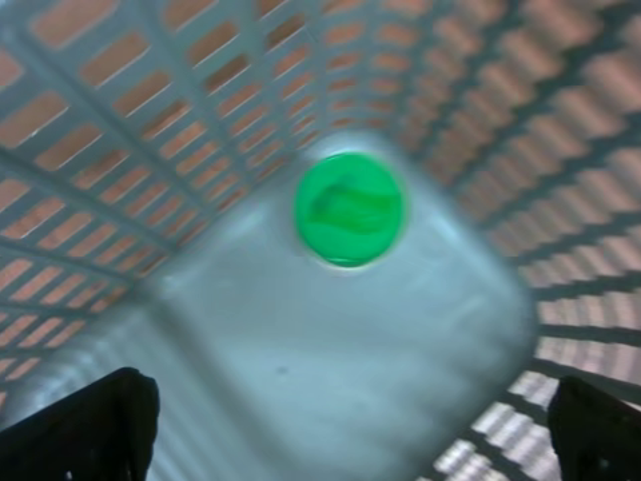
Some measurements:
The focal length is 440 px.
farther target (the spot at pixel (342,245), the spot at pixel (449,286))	the spot at pixel (449,286)
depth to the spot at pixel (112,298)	32.2 centimeters
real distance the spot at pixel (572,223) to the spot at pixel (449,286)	10.9 centimeters
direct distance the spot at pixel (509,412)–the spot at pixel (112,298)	28.5 centimeters
